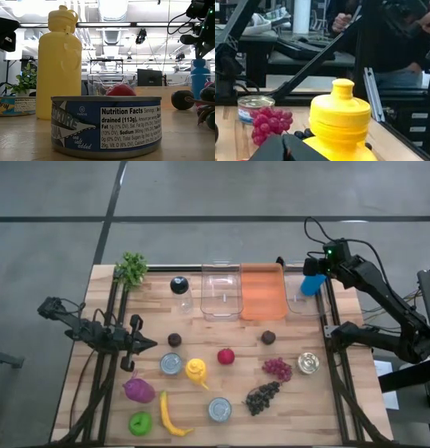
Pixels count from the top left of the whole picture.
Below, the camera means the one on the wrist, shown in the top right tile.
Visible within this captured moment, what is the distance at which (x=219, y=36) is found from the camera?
0.732 meters

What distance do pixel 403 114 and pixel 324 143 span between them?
671mm

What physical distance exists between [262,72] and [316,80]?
210mm

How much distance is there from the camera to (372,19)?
0.786m

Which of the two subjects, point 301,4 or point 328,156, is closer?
point 328,156

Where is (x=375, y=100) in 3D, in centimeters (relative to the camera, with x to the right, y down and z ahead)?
(12.6, 5.1, 77.5)

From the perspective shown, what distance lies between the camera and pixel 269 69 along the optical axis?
1112 millimetres

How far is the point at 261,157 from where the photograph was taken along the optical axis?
8.1 cm

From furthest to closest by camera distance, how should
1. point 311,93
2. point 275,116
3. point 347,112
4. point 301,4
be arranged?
point 301,4 > point 311,93 > point 275,116 > point 347,112

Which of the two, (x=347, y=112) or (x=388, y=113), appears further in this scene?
(x=388, y=113)

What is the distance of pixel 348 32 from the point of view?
31.09 inches

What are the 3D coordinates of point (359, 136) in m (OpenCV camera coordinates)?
(0.028, 0.044, 0.242)

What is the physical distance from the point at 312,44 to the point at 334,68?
22.3 centimetres

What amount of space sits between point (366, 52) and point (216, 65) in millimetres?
389

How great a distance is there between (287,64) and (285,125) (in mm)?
577

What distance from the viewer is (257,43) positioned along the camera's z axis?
3.527ft

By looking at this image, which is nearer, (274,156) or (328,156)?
(274,156)

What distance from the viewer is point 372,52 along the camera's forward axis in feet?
2.667

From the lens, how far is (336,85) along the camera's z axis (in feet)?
0.775

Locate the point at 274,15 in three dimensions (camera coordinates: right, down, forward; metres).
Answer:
(-0.220, -0.295, 1.344)

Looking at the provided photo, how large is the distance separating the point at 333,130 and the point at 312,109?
0.076 ft

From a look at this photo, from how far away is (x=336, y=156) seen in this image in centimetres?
24.4

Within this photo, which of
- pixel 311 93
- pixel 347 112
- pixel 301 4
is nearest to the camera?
pixel 347 112
